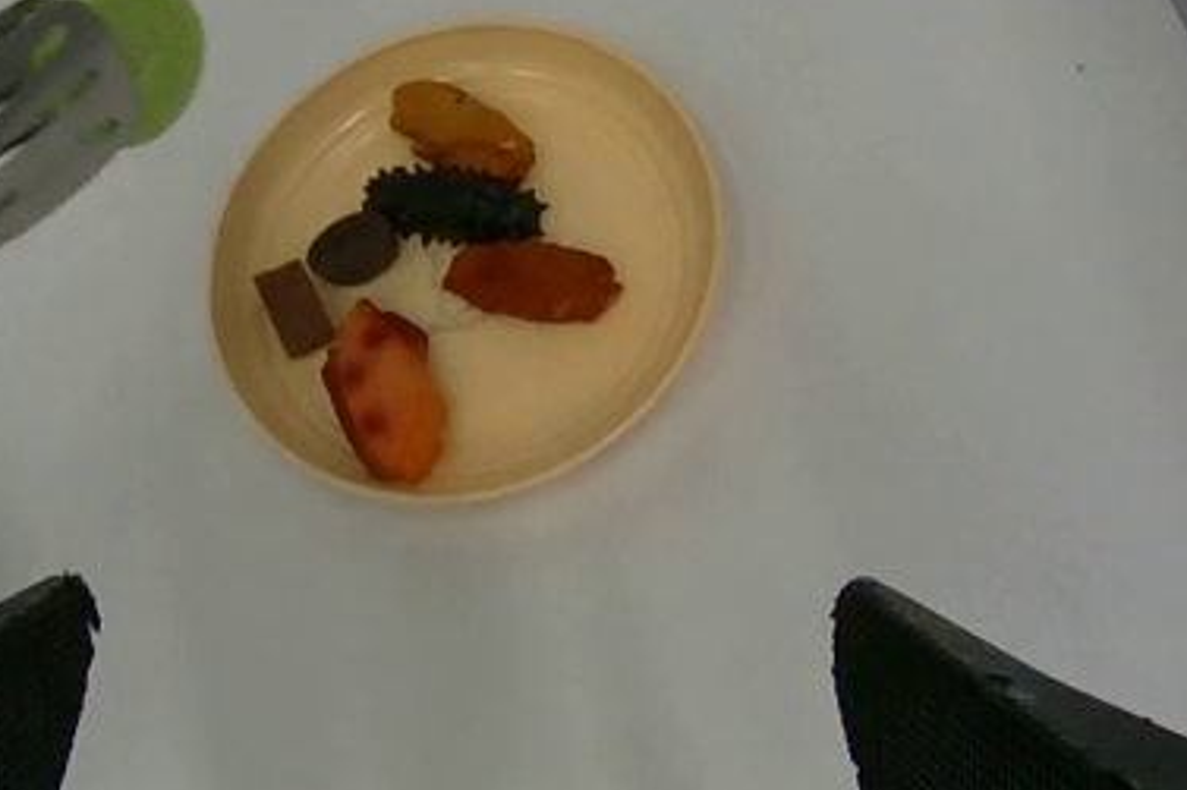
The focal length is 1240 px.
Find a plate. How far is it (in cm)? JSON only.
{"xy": [539, 395], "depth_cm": 46.1}
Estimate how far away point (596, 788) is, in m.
0.414
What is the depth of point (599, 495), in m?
0.446
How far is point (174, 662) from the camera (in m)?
0.464
